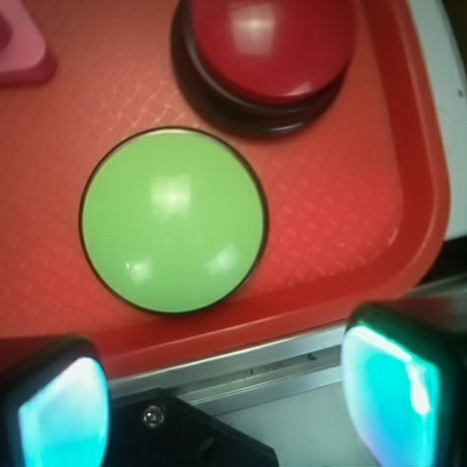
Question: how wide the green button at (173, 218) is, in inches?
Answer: 2.8 inches.

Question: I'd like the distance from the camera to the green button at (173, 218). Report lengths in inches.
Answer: 4.9 inches.

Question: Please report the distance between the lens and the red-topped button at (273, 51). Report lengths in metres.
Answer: 0.127 metres.

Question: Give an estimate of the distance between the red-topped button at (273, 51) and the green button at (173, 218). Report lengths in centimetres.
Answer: 7.9 centimetres.

